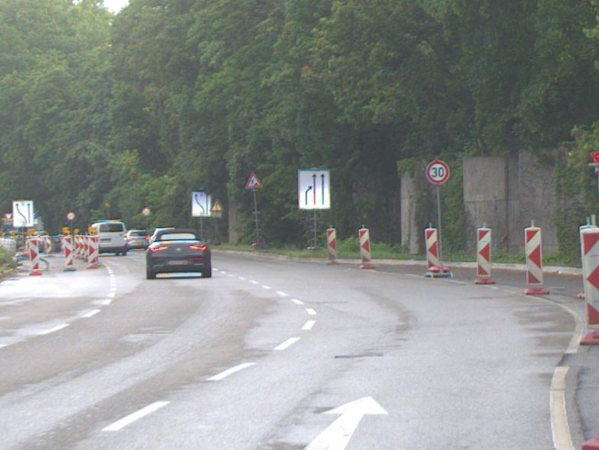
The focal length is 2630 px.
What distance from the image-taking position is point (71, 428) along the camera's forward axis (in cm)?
1787

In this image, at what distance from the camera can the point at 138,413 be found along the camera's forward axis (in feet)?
63.3

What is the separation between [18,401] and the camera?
20.3 metres

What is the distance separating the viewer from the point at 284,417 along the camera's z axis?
18.6 metres

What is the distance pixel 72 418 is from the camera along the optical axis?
18.5 meters

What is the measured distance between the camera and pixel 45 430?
1785 centimetres

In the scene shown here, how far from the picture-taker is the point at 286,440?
16852mm
